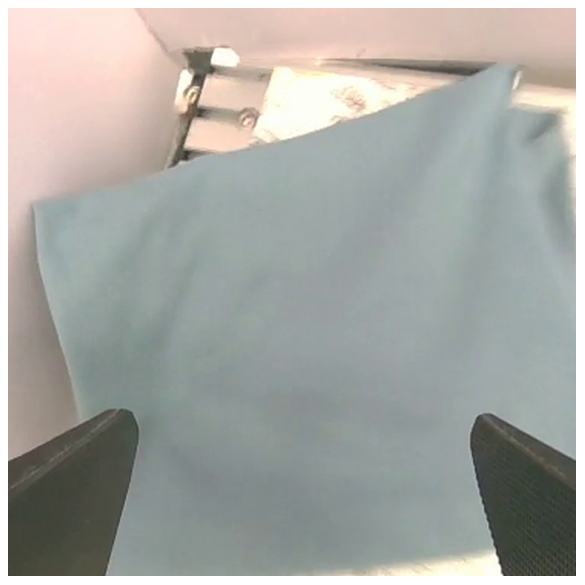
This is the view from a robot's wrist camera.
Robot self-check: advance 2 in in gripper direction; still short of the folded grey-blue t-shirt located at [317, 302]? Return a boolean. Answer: true
